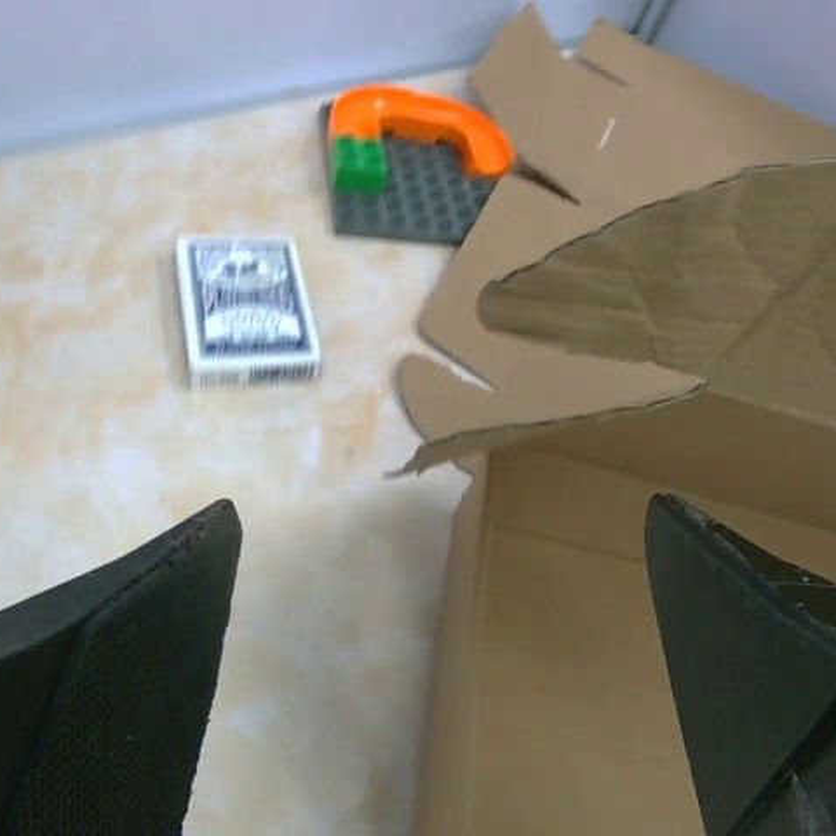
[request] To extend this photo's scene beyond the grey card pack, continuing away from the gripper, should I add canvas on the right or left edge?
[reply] left
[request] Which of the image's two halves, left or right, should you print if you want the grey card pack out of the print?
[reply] right
